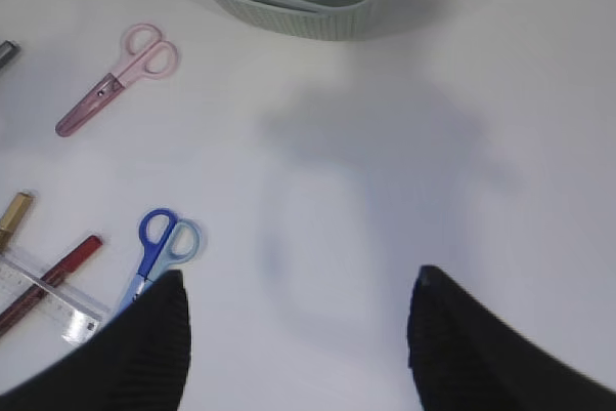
lateral move to align with the blue scissors at (x=158, y=251)	left: 108 mm
the blue scissors at (x=158, y=251) approach-axis distance ahead of gripper	249 mm
